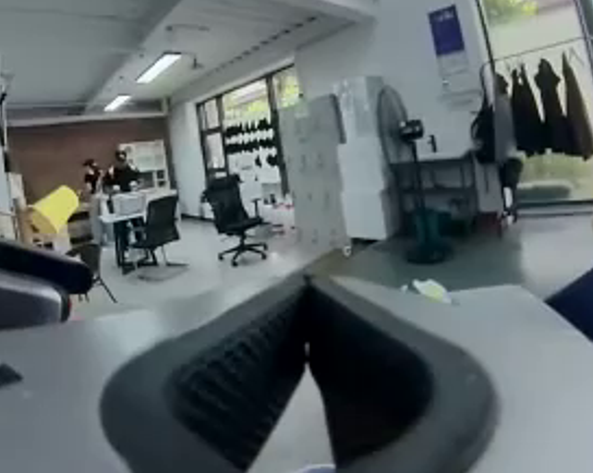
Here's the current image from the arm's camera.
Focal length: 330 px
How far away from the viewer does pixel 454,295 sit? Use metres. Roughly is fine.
approx. 0.7 meters
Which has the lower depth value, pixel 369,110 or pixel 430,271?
pixel 430,271
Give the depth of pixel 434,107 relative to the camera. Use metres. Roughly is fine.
approx. 2.9 meters
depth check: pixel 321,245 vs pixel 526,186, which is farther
pixel 321,245
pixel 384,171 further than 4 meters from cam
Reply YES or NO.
NO
